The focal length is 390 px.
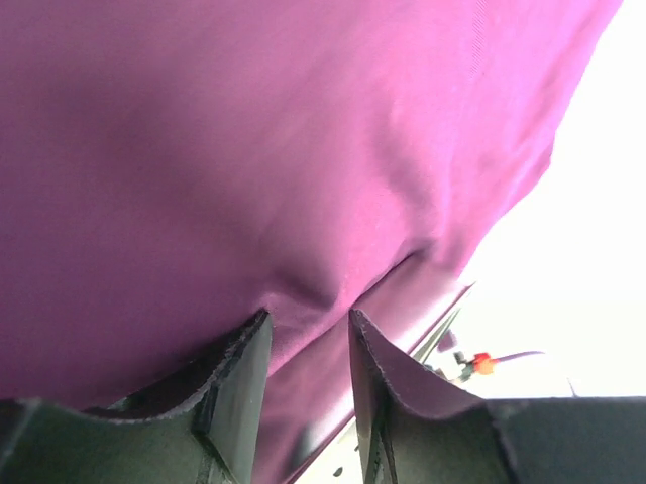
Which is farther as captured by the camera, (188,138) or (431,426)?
(188,138)

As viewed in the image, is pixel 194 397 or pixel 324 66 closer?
pixel 194 397

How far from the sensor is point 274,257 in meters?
0.118

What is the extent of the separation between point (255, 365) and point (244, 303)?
0.76 inches

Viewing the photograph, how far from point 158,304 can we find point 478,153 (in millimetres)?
183

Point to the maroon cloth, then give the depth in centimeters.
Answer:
(252, 151), 9.0 centimeters

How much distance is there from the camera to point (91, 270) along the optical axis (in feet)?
0.247

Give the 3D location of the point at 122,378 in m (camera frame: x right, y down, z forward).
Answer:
(-0.053, 0.034, 0.100)

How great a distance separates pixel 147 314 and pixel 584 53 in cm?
28.1

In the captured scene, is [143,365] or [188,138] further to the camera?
[143,365]

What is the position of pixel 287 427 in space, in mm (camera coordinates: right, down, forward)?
(-17, 74, 158)

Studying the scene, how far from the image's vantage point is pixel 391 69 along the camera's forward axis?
11.5 centimetres

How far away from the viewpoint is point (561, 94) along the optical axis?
25.3 cm

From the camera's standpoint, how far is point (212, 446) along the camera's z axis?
0.074 m

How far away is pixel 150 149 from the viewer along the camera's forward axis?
7.1 cm

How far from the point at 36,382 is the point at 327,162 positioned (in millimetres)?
87

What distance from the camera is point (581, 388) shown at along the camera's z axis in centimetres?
79.1

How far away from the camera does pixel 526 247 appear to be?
778 millimetres
